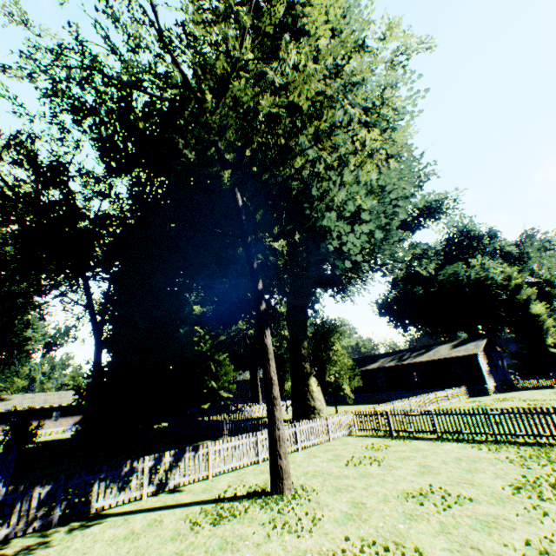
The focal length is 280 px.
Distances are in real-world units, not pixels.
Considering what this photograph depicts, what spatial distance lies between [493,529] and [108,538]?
904cm

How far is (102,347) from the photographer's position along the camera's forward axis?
16.3 metres

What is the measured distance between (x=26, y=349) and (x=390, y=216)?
156 ft

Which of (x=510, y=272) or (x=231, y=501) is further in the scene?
(x=510, y=272)

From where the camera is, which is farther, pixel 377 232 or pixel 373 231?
pixel 373 231

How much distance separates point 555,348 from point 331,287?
27.1 metres

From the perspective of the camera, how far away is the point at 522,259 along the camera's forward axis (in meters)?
50.5

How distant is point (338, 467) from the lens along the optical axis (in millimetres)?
10859

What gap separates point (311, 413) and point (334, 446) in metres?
8.75

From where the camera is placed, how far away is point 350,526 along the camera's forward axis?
6.37m

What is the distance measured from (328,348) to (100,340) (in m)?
15.2

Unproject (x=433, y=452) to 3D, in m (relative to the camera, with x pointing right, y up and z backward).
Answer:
(6.42, -7.21, -11.51)

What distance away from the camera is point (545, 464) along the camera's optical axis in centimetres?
874

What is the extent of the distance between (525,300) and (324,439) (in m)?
37.0

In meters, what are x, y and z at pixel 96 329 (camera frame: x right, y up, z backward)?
(-10.63, -3.03, -16.31)

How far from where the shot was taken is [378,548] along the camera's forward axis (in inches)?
214

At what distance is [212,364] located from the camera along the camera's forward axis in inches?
1934

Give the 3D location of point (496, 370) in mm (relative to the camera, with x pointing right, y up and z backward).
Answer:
(26599, -11264, -33844)

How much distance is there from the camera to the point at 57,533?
777 centimetres

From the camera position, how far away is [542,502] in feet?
21.3

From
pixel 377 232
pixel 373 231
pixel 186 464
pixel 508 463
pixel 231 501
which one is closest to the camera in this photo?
pixel 231 501

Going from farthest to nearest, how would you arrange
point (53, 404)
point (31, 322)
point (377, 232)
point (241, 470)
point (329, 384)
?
1. point (53, 404)
2. point (31, 322)
3. point (329, 384)
4. point (377, 232)
5. point (241, 470)
